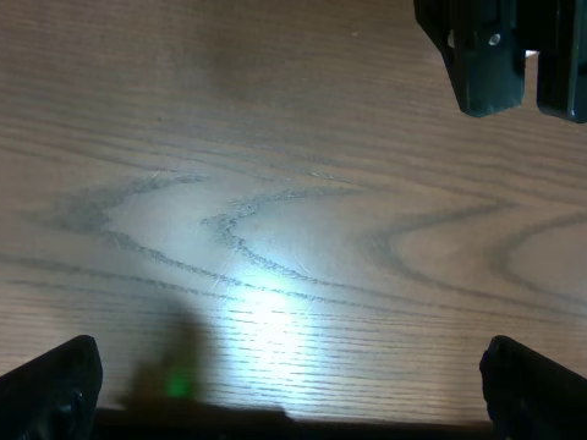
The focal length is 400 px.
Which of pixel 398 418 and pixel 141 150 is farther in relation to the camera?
pixel 398 418

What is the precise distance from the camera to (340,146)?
267 mm

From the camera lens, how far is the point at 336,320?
305 mm

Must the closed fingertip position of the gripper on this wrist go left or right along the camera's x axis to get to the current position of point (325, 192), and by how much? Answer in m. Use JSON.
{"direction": "right", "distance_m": 0.025}

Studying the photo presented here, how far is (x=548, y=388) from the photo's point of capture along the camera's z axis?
7.0 centimetres

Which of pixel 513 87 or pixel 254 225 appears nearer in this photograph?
pixel 513 87

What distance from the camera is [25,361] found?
0.284m

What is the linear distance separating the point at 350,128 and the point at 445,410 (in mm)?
257

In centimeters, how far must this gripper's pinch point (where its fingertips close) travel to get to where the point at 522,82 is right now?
11.6

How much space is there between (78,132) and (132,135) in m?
0.033

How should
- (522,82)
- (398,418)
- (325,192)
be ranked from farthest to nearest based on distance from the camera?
(398,418), (325,192), (522,82)

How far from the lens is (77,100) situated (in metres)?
0.240

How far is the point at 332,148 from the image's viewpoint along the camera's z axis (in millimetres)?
266

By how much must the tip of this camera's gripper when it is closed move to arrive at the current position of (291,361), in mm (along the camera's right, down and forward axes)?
(1, 76, 215)

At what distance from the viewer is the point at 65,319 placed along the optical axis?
279mm

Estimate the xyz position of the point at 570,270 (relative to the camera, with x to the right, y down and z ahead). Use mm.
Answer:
(220, 40, 316)

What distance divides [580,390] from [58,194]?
10.95 inches

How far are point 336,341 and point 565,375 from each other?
9.72 inches

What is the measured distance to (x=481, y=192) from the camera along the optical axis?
11.34 inches

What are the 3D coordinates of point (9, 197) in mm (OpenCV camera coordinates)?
(-183, -15, 251)

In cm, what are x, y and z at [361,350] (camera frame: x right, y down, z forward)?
(5.4, 10.3, 31.5)

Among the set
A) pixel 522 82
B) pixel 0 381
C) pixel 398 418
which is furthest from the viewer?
pixel 398 418

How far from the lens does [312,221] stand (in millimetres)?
279

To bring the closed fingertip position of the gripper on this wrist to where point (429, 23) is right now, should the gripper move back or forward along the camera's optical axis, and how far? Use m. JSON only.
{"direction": "forward", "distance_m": 0.072}

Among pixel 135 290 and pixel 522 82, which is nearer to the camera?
pixel 522 82

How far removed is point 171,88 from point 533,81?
0.240m

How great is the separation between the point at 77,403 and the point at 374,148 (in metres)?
0.228
